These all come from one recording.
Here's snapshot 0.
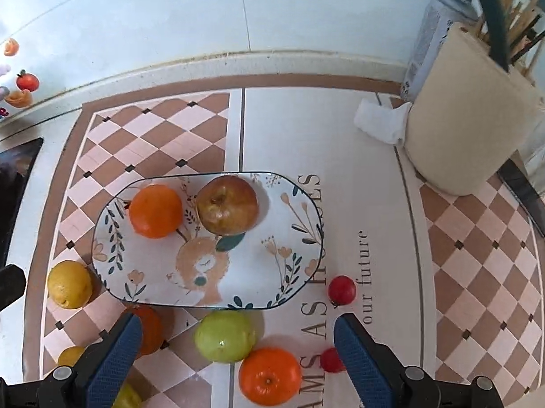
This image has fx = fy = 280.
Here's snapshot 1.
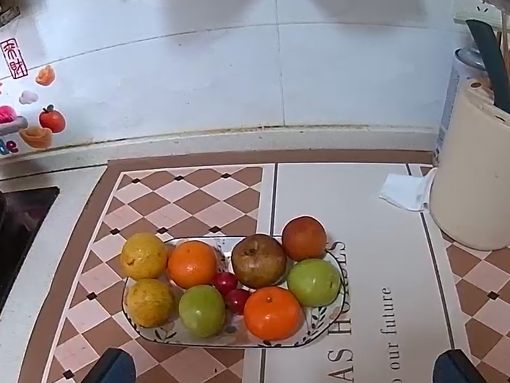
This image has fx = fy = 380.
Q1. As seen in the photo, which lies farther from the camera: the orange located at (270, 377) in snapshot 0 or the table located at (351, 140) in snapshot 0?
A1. It's the table.

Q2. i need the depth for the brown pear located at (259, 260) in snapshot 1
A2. It's roughly 42.7 cm from the lens.

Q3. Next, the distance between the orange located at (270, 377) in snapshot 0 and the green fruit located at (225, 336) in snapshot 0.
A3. My estimate is 5.8 cm.

